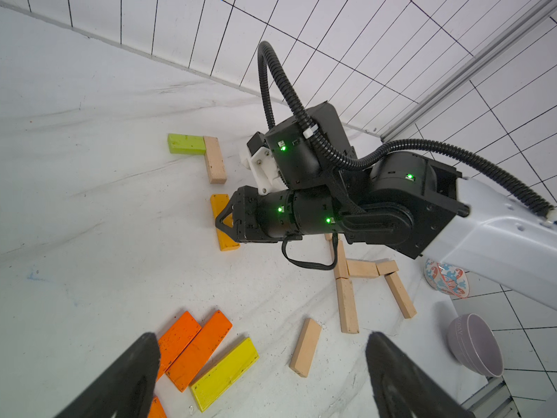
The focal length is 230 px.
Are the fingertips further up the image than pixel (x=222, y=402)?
Yes
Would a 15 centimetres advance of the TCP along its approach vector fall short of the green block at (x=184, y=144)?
Yes
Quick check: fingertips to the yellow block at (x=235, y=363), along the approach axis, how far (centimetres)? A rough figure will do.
Approximately 13 centimetres
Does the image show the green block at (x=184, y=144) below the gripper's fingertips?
No
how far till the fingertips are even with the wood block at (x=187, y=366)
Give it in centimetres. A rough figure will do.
Approximately 11 centimetres
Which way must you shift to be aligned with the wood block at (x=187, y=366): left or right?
Left
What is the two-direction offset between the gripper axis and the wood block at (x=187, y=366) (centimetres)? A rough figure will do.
Left: 8 centimetres and down: 19 centimetres
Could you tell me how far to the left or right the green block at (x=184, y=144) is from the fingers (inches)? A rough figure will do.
Left: 5 inches
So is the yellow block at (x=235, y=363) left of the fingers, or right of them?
Left
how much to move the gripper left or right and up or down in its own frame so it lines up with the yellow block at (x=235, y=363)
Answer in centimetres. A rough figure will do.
Left: 3 centimetres and down: 22 centimetres
